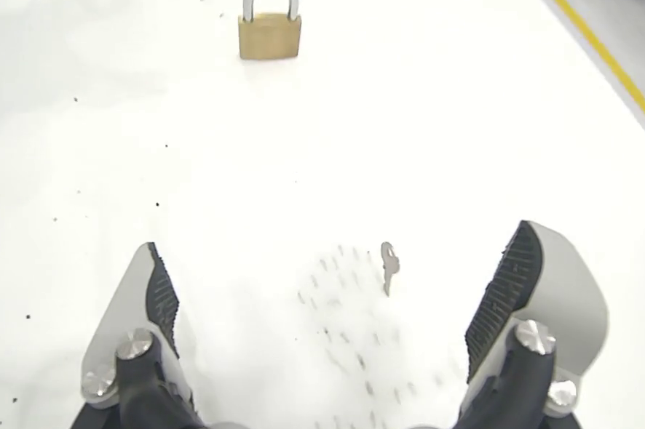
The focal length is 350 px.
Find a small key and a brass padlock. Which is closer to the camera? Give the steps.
Small key: at (386, 265), depth ≈ 21.9 cm
Brass padlock: at (271, 27), depth ≈ 24.1 cm
Comparison: 21.9 < 24.1
Closer: small key
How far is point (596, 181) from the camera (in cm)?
27.7
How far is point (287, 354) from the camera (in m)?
0.19
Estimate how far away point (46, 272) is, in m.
0.18
